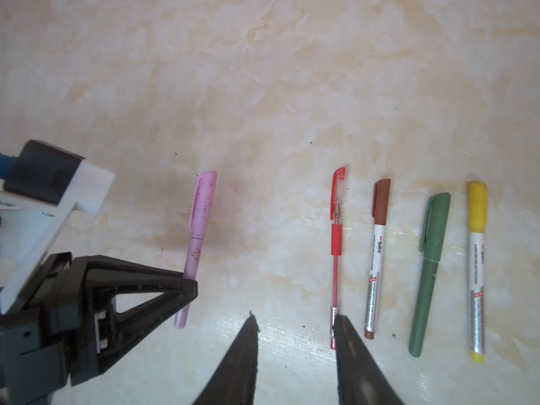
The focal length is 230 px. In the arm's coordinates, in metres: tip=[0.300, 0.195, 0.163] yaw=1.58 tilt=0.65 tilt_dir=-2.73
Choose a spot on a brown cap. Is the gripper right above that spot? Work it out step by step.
Brown cap: at (382, 187)
Where the gripper would land: (334, 268)
Gap right in the image ≈ 0.049 m
Gap up in the image ≈ 0.075 m
Image right, in the arm's axes = (cos(yaw), sin(yaw)) = (cos(1.58), sin(1.58)) = (-0.009, 1.000)
Image up, in the arm's axes = (-sin(yaw), cos(yaw)) = (-1.000, -0.009)
Move = gap right × image right + gap up × image up = 0.049 × (-0.009, 1.000) + 0.075 × (-1.000, -0.009) = (-0.075, 0.048) m
Target = tip + move = (0.300, 0.195) + (-0.075, 0.048) = (0.225, 0.243) m
Distance to move = √((-0.075)² + 0.048²) = 0.089 m
Lined up (within 0.02 m)? 0.089 ≥ 0.02, so no
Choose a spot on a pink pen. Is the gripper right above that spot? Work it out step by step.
Pink pen: at (199, 220)
Where the gripper would land: (334, 268)
Gap right in the image ≈ -0.114 m
Gap up in the image ≈ 0.045 m
Image right, in the arm's axes = (cos(yaw), sin(yaw)) = (cos(1.58), sin(1.58)) = (-0.009, 1.000)
Image up, in the arm's axes = (-sin(yaw), cos(yaw)) = (-1.000, -0.009)
Move = gap right × image right + gap up × image up = -0.114 × (-0.009, 1.000) + 0.045 × (-1.000, -0.009) = (-0.044, -0.114) m
Target = tip + move = (0.300, 0.195) + (-0.044, -0.114) = (0.256, 0.081) m
Distance to move = √((-0.044)² + (-0.114)²) = 0.122 m
Lined up (within 0.02 m)? 0.122 ≥ 0.02, so no
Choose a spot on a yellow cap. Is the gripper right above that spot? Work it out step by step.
Yellow cap: at (476, 187)
Where the gripper would land: (334, 268)
Gap right in the image ≈ 0.126 m
Gap up in the image ≈ 0.071 m
Image right, in the arm's axes = (cos(yaw), sin(yaw)) = (cos(1.58), sin(1.58)) = (-0.009, 1.000)
Image up, in the arm's axes = (-sin(yaw), cos(yaw)) = (-1.000, -0.009)
Move = gap right × image right + gap up × image up = 0.126 × (-0.009, 1.000) + 0.071 × (-1.000, -0.009) = (-0.072, 0.125) m
Target = tip + move = (0.300, 0.195) + (-0.072, 0.125) = (0.228, 0.320) m
Distance to move = √((-0.072)² + 0.125²) = 0.144 m
Lined up (within 0.02 m)? 0.144 ≥ 0.02, so no
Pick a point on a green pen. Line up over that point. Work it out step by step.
Green pen: at (440, 201)
Where the gripper would land: (334, 268)
Gap right in the image ≈ 0.097 m
Gap up in the image ≈ 0.060 m
Image right, in the arm's axes = (cos(yaw), sin(yaw)) = (cos(1.58), sin(1.58)) = (-0.009, 1.000)
Image up, in the arm's axes = (-sin(yaw), cos(yaw)) = (-1.000, -0.009)
Move = gap right × image right + gap up × image up = 0.097 × (-0.009, 1.000) + 0.060 × (-1.000, -0.009) = (-0.061, 0.096) m
Target = tip + move = (0.300, 0.195) + (-0.061, 0.096) = (0.239, 0.291) m
Distance to move = √((-0.061)² + 0.096²) = 0.114 m
Already lined up (within 0.02 m)? 0.114 ≥ 0.02, so no
